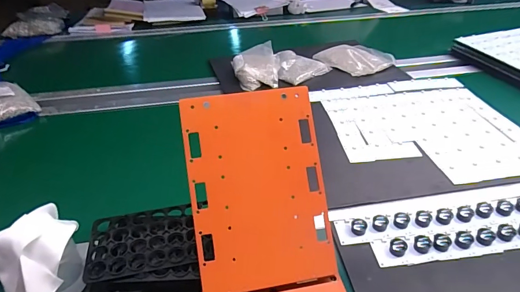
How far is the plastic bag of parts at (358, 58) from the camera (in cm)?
99.3
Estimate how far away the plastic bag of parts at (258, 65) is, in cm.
93.5
